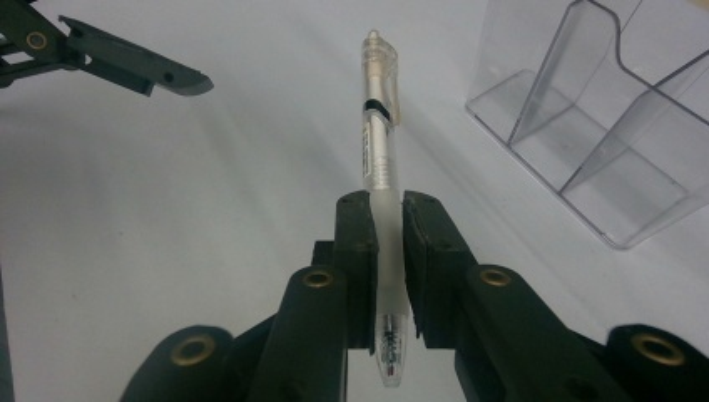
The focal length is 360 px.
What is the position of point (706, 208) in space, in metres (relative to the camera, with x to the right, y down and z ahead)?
(0.191, 0.004, 0.195)

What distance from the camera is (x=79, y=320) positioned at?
0.206 metres

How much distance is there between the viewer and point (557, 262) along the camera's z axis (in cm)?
19.1

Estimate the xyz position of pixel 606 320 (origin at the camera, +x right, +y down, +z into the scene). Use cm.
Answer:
(12.4, 5.8, 17.6)

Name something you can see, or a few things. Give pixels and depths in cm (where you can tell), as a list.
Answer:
- organizer (602, 126): 15.5 cm
- clear pen (378, 143)

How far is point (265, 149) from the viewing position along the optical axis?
24.6 cm

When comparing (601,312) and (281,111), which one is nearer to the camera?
(601,312)

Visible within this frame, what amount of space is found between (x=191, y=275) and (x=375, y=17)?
0.780 ft

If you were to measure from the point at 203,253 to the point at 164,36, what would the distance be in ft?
0.694

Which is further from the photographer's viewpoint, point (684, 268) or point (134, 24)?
point (134, 24)

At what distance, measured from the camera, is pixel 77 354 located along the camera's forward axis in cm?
19.8

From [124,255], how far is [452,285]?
218 millimetres

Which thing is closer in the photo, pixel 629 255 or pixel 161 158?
pixel 629 255

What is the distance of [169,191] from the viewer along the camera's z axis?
9.41 inches

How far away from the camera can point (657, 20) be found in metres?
0.259

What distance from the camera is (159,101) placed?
0.909 feet

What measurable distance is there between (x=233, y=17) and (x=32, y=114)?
0.583ft

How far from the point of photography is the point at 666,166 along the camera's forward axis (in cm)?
14.1
